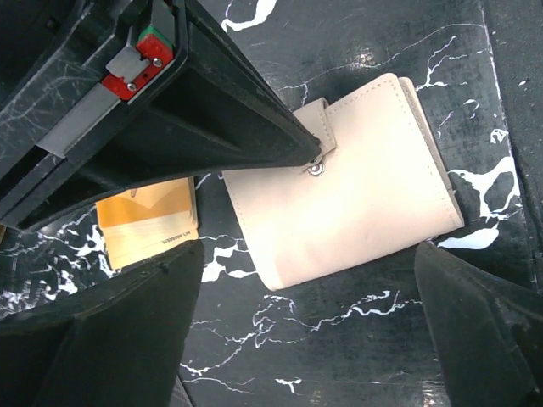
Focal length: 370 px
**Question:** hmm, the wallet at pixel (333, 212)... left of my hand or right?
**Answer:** I'd say right.

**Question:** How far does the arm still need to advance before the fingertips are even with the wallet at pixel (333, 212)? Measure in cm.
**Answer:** 3 centimeters in the pointing direction.

